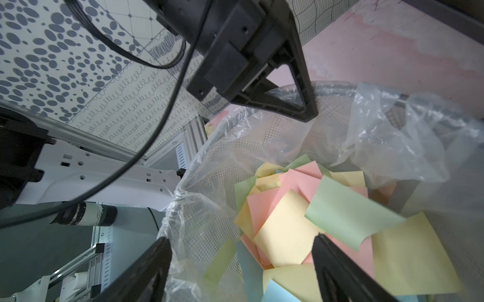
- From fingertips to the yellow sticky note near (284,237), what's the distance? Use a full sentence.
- The distance from the fingertips to the yellow sticky note near (284,237) is 0.134 m.
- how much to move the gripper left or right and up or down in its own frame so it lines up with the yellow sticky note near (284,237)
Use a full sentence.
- The alignment correction needed for the yellow sticky note near (284,237) in the gripper frame is 0.054 m right and 0.095 m down.
